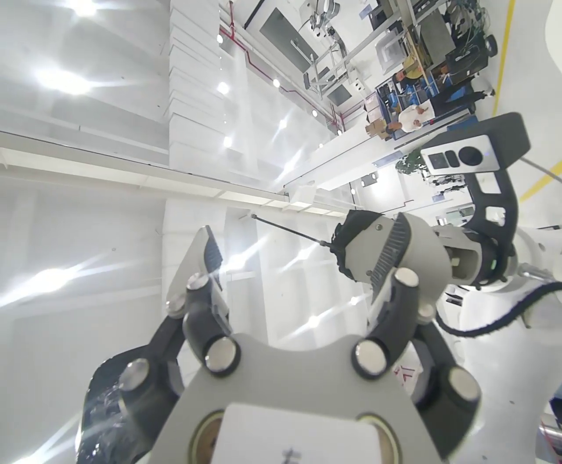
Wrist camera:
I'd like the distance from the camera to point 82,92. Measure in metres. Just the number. 2.87
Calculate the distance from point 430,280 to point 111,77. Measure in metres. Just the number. 5.32
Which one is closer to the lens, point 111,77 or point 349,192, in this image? point 111,77
